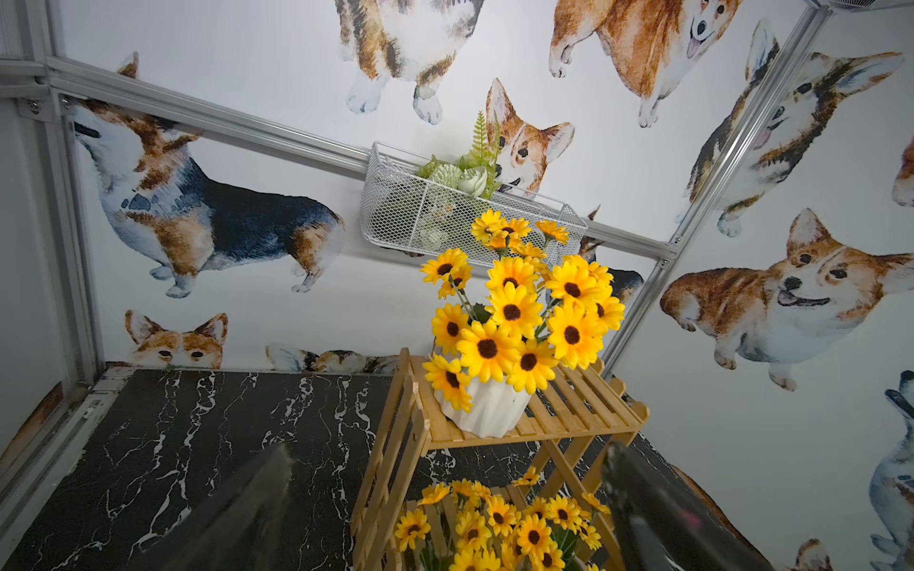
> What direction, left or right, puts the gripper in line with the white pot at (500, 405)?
The white pot at (500, 405)? right.
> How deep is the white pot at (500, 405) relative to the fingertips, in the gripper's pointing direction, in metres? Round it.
0.13 m ahead.
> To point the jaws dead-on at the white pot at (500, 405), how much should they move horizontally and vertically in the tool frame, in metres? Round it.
You'd move 0.04 m right and 0.12 m down.
